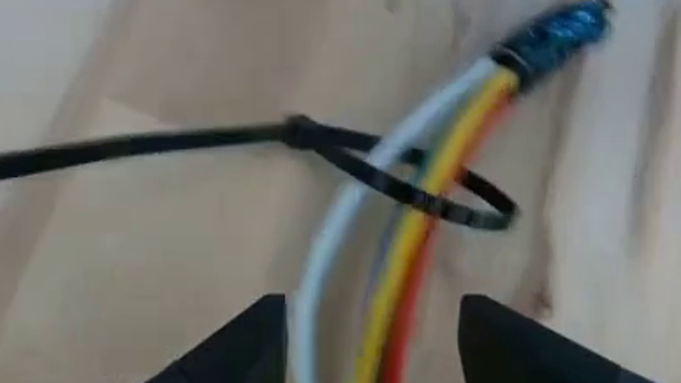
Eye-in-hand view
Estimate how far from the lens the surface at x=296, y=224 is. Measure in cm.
roughly 14.0 centimeters
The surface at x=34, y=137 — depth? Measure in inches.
roughly 4.8 inches
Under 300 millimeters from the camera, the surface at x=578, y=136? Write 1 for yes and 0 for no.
1
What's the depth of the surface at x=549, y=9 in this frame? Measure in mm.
roughly 182 millimeters
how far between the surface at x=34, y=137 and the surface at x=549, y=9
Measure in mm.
roughly 151 millimeters
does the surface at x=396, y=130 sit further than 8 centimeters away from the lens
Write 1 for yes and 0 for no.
1
